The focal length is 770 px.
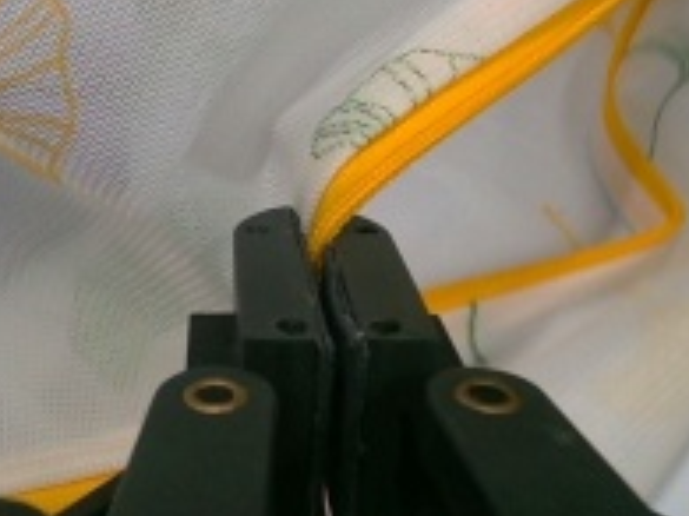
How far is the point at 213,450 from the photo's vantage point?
0.062 meters

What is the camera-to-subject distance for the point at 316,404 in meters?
0.078

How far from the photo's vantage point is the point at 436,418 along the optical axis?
69 mm

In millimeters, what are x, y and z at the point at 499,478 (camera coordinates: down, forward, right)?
(17, 62, 12)

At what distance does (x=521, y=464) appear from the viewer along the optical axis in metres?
0.064

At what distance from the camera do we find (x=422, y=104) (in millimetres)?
106

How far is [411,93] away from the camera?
0.106 metres

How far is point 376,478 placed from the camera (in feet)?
0.261

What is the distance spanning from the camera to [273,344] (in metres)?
0.076

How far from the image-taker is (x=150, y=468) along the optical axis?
6.0 cm
